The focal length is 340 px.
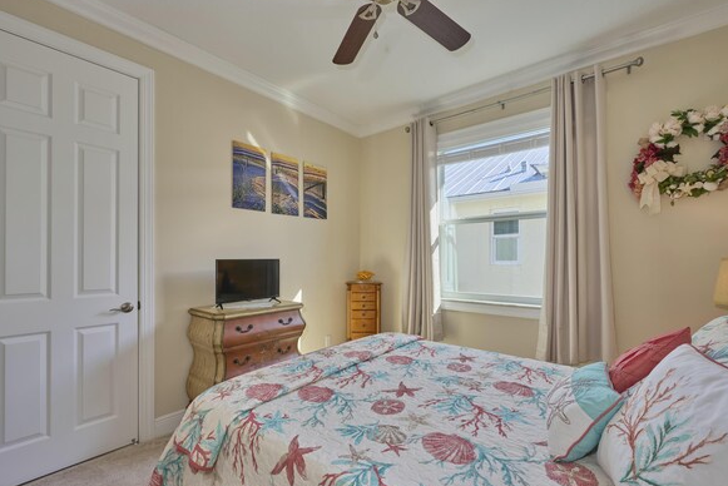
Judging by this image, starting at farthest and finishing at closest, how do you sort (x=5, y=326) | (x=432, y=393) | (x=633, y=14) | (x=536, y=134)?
1. (x=536, y=134)
2. (x=633, y=14)
3. (x=5, y=326)
4. (x=432, y=393)

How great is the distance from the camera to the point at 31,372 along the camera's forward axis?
1.86m

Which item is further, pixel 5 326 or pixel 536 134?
pixel 536 134

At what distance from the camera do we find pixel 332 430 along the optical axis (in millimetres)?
1082

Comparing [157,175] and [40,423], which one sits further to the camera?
[157,175]

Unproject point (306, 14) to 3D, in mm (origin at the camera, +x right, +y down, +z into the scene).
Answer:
(-377, -1481, 2264)

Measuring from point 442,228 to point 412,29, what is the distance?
183 cm

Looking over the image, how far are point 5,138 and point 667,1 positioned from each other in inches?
154

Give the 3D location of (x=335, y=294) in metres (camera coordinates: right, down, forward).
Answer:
(-0.32, 0.58, 3.77)

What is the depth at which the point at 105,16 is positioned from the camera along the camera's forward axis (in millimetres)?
2183

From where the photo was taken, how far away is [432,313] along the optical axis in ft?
10.9

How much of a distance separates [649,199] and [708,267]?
1.78 feet

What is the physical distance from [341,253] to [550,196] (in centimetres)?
211

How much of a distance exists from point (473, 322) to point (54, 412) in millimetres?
3125

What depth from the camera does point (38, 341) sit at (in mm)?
1888

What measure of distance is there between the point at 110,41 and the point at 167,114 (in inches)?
19.7

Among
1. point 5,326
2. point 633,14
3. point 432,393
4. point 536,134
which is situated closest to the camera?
point 432,393

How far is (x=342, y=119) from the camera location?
3879 millimetres

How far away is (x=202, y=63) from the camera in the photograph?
2.68 metres

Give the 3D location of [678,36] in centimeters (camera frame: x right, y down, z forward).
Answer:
(211, -138, 239)

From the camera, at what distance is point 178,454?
4.00 feet

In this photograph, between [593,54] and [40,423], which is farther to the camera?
[593,54]

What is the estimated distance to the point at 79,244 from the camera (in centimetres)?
206
